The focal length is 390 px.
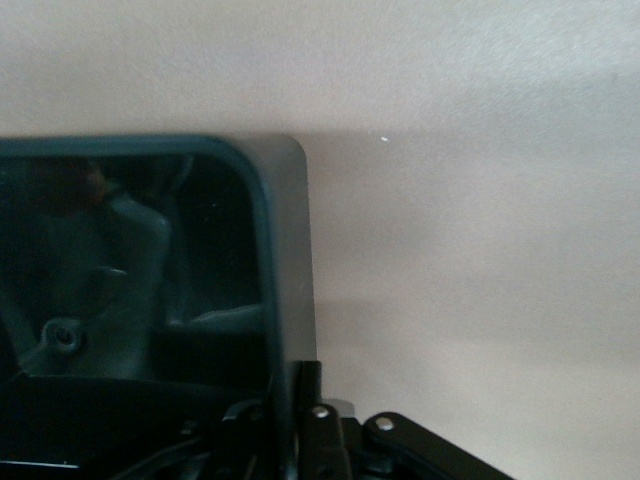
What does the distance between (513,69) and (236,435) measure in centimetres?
17.2

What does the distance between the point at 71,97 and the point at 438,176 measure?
6.91 inches

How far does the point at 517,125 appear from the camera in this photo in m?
0.17

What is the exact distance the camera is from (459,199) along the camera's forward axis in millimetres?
181

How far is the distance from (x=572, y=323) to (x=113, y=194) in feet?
0.77

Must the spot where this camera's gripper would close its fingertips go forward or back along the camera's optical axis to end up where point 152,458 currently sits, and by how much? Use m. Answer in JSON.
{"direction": "back", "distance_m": 0.067}

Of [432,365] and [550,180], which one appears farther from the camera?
[432,365]

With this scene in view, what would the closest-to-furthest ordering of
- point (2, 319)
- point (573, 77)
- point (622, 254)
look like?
point (573, 77), point (622, 254), point (2, 319)

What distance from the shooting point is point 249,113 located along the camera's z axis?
176 mm

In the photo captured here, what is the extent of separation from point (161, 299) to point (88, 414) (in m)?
0.09

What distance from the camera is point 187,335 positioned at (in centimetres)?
20.5

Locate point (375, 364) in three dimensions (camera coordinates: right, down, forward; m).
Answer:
(0.029, 0.068, 0.213)

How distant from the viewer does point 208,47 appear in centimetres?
16.9

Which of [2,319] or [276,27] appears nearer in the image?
[276,27]

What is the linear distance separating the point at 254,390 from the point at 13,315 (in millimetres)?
137

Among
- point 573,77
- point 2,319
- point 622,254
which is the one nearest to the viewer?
point 573,77

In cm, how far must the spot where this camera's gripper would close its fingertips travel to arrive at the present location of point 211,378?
7.2

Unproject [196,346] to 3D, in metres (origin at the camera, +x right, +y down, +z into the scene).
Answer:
(-0.068, 0.056, 0.207)

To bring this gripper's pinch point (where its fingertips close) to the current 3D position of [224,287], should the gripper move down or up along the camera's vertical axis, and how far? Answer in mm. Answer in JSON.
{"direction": "up", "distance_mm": 37}

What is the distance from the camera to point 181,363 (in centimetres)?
21.0

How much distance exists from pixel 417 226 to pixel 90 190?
0.15m

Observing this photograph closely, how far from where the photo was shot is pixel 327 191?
0.604 feet

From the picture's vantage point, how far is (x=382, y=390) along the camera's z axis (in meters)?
0.22

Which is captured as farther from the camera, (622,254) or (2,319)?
(2,319)

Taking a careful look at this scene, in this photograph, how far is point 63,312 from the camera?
0.20 meters

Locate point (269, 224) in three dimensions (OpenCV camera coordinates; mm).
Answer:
(-13, -4, 96)

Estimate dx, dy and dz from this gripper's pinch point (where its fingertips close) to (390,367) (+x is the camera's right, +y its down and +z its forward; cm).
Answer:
(4.8, 1.0, 4.9)
